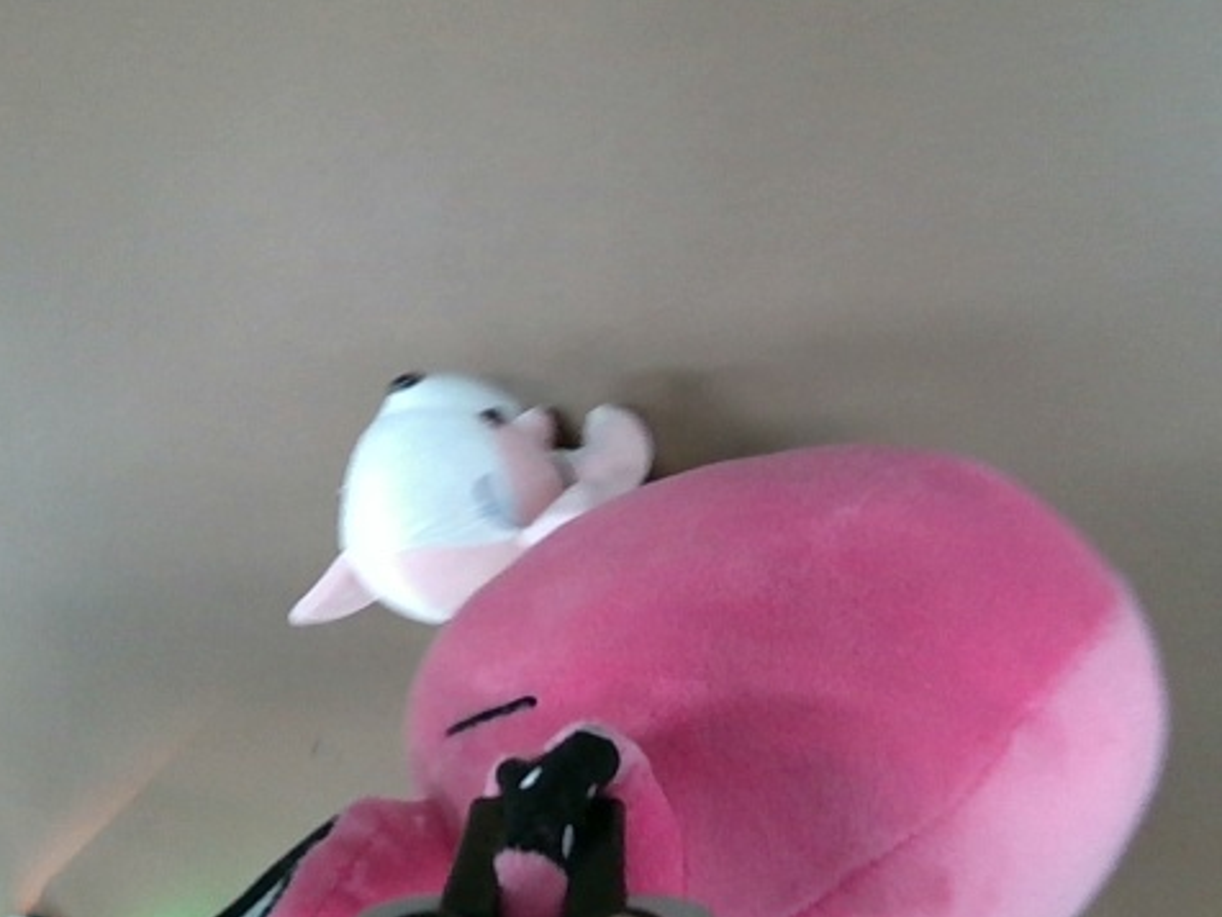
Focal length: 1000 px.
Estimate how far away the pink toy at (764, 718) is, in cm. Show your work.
Actual size ≈ 15.8 cm
Edges: (411, 695), (1162, 745)
Size in pixels = sqrt((1162 - 411)^2 + (745 - 695)^2) = 753 px
Distance = focal length * actual size / size in pixels = 1000 * 15.8 / 753 = 21.0 cm
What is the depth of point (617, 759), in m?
0.152
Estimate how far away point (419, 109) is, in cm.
55.8
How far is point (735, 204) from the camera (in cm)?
49.3
